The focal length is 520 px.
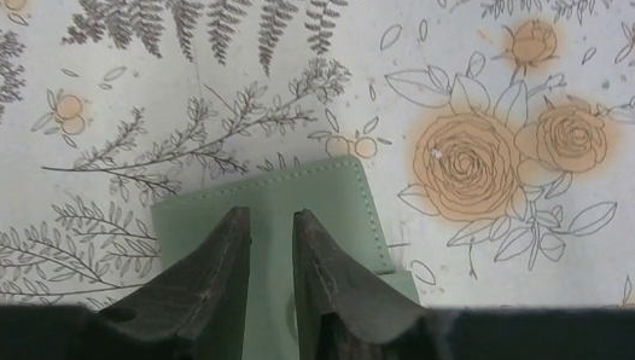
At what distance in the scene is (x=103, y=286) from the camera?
0.184 metres

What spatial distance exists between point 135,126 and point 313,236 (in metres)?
0.107

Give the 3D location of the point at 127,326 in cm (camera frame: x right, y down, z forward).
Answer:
(-2.5, 1.9, 6.8)

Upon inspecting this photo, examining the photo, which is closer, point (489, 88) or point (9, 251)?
point (9, 251)

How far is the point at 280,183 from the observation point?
177mm

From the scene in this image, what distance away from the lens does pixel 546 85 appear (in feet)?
0.677

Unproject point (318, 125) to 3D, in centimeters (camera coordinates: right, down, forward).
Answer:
(0.0, -2.1, 19.8)

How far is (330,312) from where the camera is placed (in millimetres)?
78

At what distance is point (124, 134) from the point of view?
19.4 centimetres

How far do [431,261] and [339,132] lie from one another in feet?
0.189

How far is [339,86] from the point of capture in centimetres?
20.2

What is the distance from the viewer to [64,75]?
0.196 m

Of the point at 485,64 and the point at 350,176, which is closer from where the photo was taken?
the point at 350,176

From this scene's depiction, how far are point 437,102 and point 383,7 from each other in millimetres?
44

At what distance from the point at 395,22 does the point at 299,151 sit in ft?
0.212

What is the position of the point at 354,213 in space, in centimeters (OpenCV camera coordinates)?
(1.2, 1.1, 17.9)

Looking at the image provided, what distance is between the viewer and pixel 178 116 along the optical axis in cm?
19.6

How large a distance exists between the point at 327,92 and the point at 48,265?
0.400ft

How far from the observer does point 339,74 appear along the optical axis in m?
0.202
